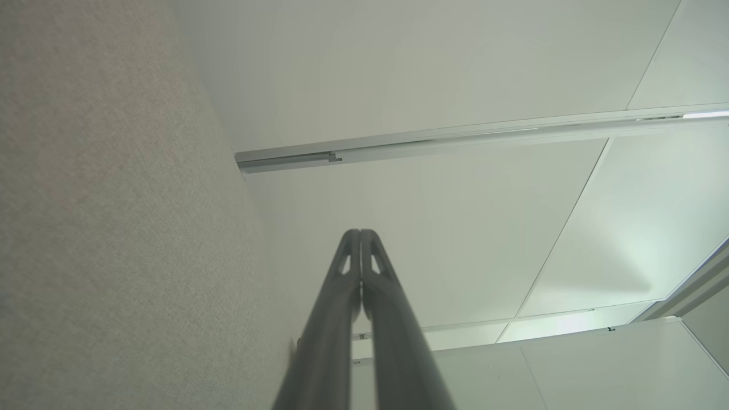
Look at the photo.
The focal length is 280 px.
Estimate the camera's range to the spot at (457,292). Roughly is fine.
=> 111 cm
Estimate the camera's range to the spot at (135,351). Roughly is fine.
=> 18 cm
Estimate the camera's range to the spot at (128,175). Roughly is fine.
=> 19 cm
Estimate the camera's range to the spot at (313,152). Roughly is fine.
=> 72 cm
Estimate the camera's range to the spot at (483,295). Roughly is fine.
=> 113 cm
